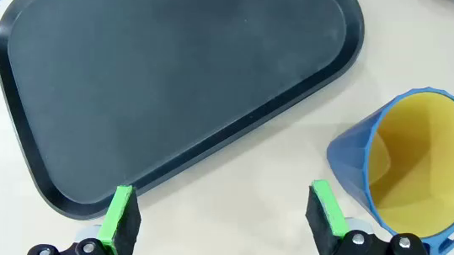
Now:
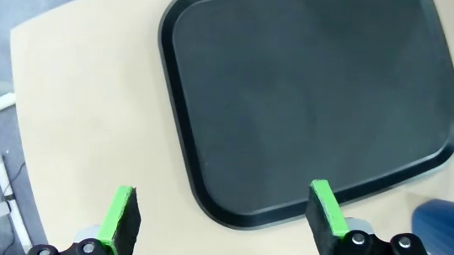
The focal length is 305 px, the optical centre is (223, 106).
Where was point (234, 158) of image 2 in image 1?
[68, 141]
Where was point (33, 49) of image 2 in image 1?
out of view
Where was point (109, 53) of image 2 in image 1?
out of view
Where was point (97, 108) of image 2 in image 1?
out of view
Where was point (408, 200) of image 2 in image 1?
[311, 135]
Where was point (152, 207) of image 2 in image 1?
[23, 212]
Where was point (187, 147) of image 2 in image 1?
[25, 142]
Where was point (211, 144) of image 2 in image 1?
[47, 133]
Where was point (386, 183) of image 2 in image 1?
[252, 119]
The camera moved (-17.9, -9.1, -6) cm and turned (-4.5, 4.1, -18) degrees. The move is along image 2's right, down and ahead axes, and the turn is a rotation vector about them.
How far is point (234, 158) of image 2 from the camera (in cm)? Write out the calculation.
In image 1: (68, 141)
Lens distortion: too large to triangulate
Depth ≈ 31.4 cm
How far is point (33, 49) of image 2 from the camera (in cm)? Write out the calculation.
In image 1: out of view, so can't triangulate
Depth ≈ 32.8 cm
